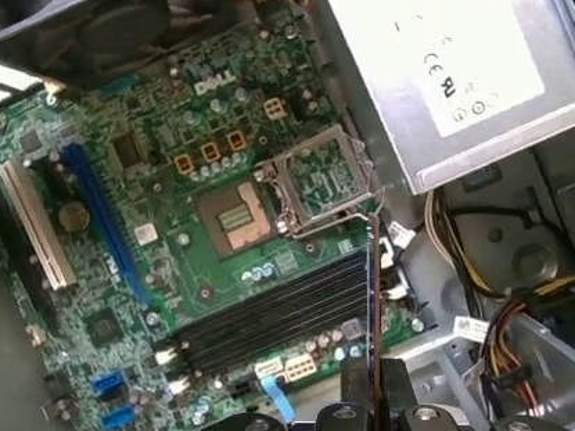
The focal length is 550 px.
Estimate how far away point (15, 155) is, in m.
0.355
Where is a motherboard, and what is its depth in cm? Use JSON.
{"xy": [172, 214], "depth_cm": 35.6}
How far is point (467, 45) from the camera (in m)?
0.205
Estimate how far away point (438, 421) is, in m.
0.116
